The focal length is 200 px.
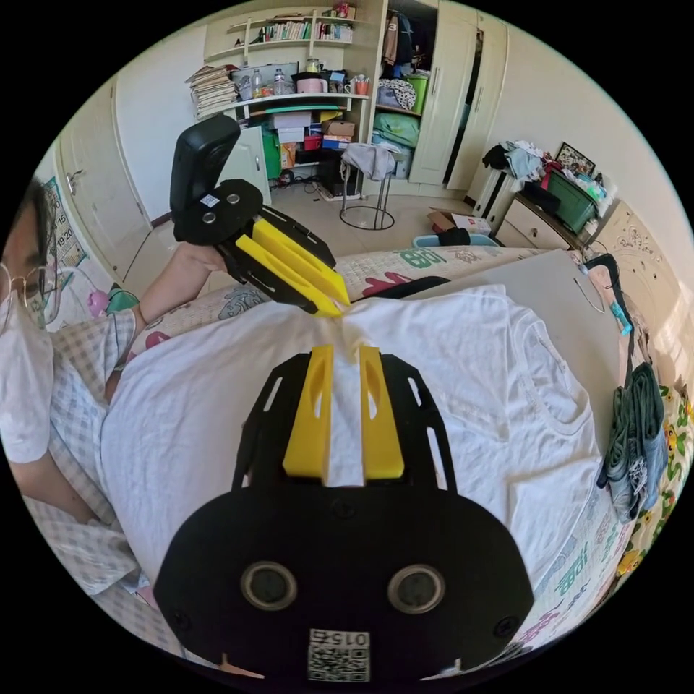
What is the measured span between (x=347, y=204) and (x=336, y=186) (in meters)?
0.218

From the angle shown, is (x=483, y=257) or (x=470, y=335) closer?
(x=470, y=335)

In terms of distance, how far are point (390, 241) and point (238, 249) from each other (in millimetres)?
1460

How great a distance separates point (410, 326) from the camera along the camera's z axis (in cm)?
25.6

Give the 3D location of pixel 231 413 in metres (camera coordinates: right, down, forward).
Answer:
(-0.123, 0.068, 0.196)

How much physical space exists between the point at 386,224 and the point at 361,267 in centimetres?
143.4

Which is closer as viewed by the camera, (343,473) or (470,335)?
(343,473)

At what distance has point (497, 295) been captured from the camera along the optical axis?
29.0 cm

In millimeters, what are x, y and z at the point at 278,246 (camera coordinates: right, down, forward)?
(-54, -85, 149)

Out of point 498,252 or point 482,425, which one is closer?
point 482,425

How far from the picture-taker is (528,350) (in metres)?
0.265

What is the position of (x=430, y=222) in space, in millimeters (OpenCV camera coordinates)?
(778, -1167, 1546)

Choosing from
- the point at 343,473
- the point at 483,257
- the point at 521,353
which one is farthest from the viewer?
the point at 483,257

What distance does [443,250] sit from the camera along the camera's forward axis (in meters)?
0.422

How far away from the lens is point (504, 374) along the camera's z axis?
238mm

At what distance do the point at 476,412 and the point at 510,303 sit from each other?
0.245 m

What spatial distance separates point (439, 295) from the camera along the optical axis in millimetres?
301

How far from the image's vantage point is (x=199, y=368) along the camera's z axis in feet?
0.713

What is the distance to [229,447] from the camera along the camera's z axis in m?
0.180

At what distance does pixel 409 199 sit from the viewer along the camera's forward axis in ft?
5.780

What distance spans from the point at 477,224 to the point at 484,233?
106mm

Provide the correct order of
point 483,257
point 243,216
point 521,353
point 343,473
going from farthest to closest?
point 483,257 > point 521,353 > point 343,473 > point 243,216

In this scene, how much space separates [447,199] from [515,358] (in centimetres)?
264.2
